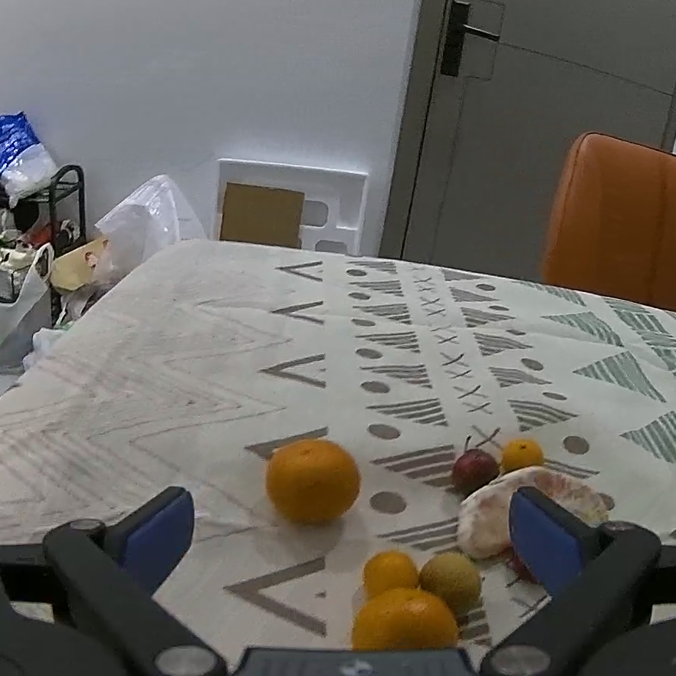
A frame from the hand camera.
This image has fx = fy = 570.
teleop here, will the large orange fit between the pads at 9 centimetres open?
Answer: Yes
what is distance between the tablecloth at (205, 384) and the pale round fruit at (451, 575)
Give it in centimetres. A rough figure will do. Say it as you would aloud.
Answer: Twenty centimetres
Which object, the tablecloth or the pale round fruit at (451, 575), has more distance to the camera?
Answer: The tablecloth
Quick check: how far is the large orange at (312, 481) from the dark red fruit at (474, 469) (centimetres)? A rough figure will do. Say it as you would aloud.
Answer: Nine centimetres
